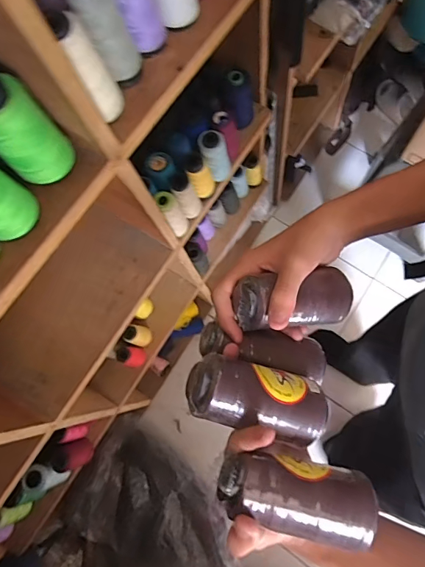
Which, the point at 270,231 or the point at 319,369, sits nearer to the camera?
the point at 319,369

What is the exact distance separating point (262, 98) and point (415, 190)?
1.632ft

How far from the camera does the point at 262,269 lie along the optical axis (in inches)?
14.09

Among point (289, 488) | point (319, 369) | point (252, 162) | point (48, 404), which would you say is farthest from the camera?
point (252, 162)

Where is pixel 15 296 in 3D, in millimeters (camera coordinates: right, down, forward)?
(-185, 10, 410)

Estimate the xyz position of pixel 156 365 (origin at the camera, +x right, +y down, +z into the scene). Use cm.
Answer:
(-15.9, 23.6, 126.7)

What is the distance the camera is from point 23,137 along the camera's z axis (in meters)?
0.345

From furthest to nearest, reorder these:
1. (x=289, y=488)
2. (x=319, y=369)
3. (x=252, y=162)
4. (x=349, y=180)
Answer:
(x=349, y=180) > (x=252, y=162) > (x=319, y=369) > (x=289, y=488)

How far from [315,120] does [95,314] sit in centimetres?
88.6

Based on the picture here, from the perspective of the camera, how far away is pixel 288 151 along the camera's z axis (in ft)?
3.661

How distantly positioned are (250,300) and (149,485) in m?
0.940

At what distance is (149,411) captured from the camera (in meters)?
1.311

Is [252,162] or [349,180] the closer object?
[252,162]

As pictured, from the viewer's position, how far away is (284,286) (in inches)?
12.72

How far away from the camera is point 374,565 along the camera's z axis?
13.22 inches

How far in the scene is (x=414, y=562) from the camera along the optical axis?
330 millimetres

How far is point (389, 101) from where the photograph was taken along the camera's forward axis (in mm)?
1447

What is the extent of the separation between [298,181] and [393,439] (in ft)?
2.868

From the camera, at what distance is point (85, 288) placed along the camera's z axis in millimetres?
736

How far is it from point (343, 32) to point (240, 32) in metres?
0.255

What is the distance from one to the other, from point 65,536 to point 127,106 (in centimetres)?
113.2

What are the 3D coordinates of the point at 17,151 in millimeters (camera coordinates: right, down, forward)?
(-164, -113, 353)

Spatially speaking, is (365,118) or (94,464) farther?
(365,118)
